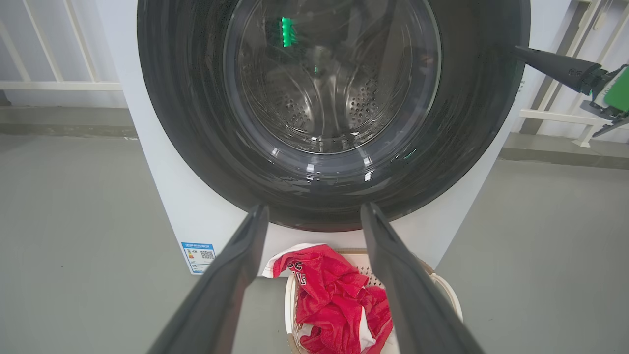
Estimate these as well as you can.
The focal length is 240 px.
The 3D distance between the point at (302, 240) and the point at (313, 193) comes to 13.3 cm.
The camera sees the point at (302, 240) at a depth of 48.8 cm.
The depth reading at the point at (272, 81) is 35.5 cm.
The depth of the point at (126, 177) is 88.8 cm.
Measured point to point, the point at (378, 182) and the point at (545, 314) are 55.4 cm apart.
